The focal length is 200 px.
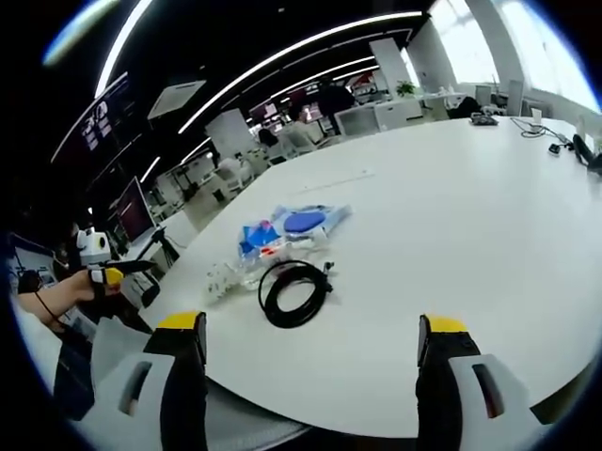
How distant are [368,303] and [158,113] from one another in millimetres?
3984

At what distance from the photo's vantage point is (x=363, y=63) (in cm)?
416.0

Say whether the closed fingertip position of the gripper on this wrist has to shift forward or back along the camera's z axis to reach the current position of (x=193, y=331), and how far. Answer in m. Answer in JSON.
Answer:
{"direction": "back", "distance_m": 0.051}

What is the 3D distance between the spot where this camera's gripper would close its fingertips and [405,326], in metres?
0.125

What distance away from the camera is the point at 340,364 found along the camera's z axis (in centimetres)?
18.2

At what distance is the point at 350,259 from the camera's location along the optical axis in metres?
0.312

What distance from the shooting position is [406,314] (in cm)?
19.7

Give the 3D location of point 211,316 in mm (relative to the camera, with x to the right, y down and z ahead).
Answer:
(-193, 171, 328)

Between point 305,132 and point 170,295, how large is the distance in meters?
2.485

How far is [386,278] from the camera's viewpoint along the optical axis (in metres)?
0.252

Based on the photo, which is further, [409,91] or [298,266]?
[409,91]

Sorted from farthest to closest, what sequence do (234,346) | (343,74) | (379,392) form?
(343,74), (234,346), (379,392)

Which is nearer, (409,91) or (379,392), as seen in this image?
(379,392)

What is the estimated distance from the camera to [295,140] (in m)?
2.613

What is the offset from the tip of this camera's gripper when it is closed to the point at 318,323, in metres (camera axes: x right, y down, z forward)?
(0.000, 0.069, 0.112)

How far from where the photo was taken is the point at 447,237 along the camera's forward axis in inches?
9.99

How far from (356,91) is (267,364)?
6.370 m

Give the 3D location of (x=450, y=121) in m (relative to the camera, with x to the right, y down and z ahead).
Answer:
(0.729, -0.558, 0.726)

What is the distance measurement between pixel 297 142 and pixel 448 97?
2.408 meters

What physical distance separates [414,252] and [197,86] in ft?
12.561

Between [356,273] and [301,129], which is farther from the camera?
[301,129]

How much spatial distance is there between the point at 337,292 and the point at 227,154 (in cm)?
590.4

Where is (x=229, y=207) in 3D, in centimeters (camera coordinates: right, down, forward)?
(-40.0, -10.9, 92.8)

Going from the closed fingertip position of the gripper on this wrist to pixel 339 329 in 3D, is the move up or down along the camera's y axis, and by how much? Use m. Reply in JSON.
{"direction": "down", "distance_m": 0.068}

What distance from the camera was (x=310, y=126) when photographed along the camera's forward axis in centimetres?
247.7

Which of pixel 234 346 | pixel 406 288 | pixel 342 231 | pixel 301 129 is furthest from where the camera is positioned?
pixel 301 129

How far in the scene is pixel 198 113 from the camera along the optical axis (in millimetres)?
3846
